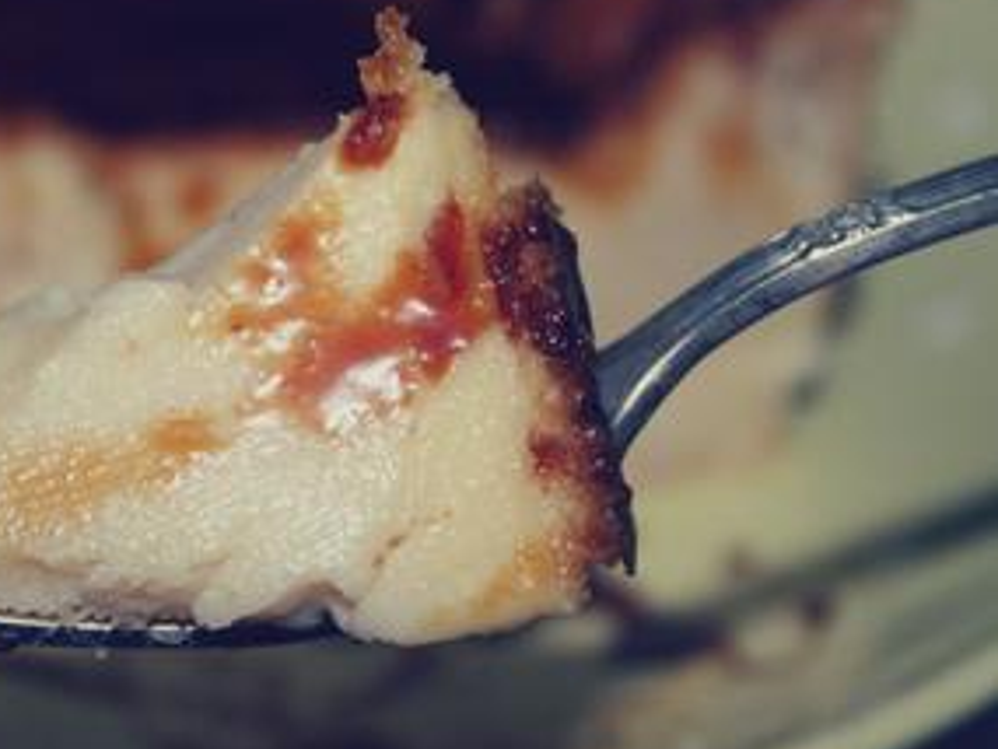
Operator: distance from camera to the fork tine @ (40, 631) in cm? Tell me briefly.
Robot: Somewhere near 25.7 cm.
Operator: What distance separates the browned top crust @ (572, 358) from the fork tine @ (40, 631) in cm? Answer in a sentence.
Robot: It's about 3.8 cm.
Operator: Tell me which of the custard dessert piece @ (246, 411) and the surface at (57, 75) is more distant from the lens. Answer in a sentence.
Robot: The surface at (57, 75) is further.
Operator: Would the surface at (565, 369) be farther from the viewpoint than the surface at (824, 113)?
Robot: No
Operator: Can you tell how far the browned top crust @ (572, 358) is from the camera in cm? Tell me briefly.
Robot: Roughly 25.6 cm from the viewpoint.
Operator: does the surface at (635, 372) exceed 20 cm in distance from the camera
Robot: Yes
